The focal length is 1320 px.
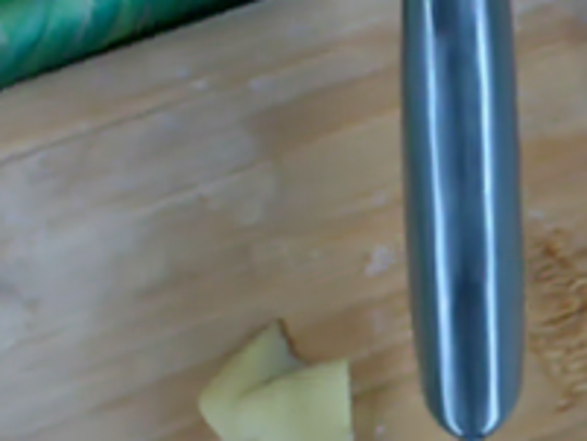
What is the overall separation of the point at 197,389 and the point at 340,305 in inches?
1.41

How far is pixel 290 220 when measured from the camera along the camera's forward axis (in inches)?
11.67

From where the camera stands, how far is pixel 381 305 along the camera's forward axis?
29.1 centimetres

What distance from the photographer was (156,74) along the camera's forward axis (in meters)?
0.305

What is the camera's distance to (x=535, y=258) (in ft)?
0.950

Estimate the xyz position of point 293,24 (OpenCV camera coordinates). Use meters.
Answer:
(0.000, -0.044, 0.304)

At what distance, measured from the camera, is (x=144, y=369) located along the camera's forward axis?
0.964ft

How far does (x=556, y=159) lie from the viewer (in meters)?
0.293

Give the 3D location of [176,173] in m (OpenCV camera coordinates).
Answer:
(-0.026, -0.010, 0.301)

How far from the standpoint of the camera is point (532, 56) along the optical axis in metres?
0.299

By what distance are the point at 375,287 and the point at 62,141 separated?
76mm

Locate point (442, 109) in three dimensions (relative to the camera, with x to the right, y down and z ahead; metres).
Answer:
(0.019, -0.014, 0.169)

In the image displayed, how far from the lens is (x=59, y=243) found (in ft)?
0.987

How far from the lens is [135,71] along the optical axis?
1.002 feet
